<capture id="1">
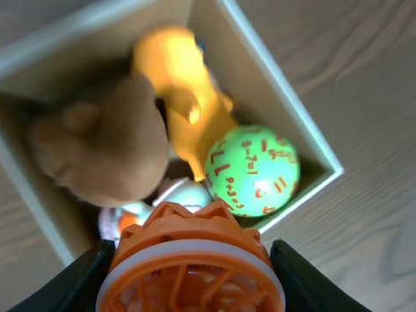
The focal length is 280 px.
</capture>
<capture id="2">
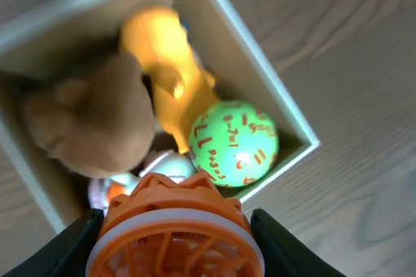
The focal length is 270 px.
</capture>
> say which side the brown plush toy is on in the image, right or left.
left
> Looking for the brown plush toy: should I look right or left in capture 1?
left
